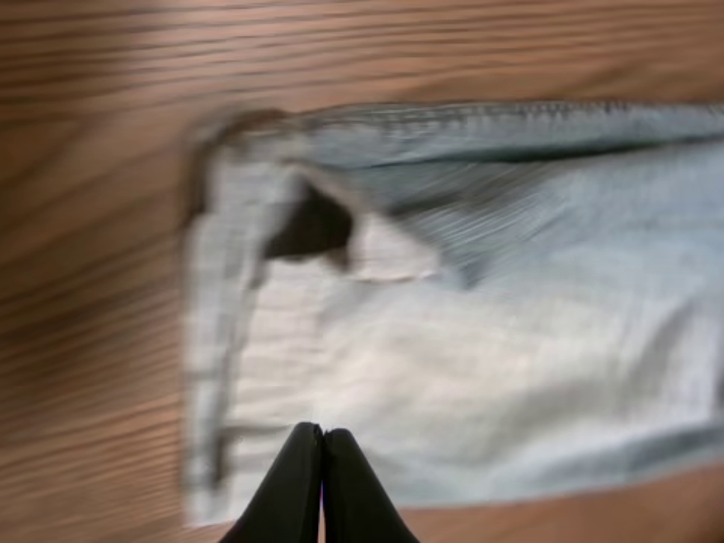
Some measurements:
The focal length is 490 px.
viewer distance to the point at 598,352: 0.304 m.
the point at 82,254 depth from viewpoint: 0.171 m.
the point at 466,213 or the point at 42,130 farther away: The point at 466,213.
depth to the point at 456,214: 0.218 m.
